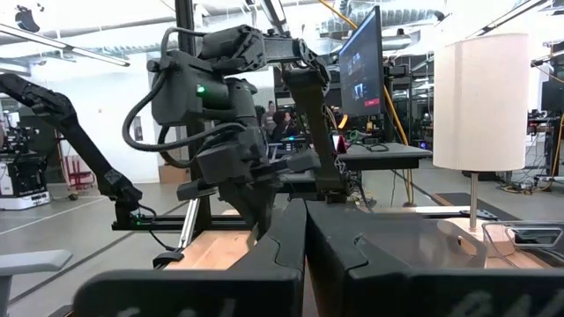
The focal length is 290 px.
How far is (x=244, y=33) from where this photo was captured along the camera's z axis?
0.352 metres

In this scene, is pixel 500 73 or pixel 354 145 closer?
pixel 500 73

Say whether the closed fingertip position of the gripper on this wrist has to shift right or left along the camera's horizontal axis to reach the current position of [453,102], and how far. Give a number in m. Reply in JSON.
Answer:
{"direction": "right", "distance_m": 0.323}

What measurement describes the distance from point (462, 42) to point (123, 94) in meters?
5.751

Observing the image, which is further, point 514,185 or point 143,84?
point 143,84

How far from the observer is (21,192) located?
161.79 inches

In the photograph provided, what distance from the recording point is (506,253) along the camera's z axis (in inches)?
21.32

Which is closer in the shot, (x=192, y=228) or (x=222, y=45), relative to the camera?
(x=222, y=45)

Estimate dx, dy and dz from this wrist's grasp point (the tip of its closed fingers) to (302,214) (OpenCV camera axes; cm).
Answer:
(-0.3, -0.2, -2.0)

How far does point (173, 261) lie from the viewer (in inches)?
24.16

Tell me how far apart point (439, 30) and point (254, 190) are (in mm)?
5199

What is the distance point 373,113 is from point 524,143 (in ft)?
2.011

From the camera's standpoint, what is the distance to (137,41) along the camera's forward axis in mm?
4725

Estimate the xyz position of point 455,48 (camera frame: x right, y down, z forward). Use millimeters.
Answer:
(326, -207, 526)

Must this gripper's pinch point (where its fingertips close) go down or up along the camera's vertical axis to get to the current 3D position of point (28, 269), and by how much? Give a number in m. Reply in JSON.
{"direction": "down", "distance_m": 0.215}

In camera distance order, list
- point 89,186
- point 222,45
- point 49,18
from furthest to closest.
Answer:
point 89,186 > point 49,18 > point 222,45

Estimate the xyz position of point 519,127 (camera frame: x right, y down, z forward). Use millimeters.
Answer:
(432, -59, 510)

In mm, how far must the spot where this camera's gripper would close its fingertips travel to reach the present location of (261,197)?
237

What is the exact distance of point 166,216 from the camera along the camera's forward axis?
2.850 ft

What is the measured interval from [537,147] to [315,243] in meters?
4.766

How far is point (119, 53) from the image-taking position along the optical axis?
4.891 m

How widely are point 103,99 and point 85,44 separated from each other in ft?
3.095

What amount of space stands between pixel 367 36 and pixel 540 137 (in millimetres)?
3878

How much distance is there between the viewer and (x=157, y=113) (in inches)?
11.99

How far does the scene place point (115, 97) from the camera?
517.9cm

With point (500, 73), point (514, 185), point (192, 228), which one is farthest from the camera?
point (514, 185)

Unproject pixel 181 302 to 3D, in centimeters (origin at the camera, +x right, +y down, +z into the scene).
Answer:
(-1.2, 1.8, 3.5)
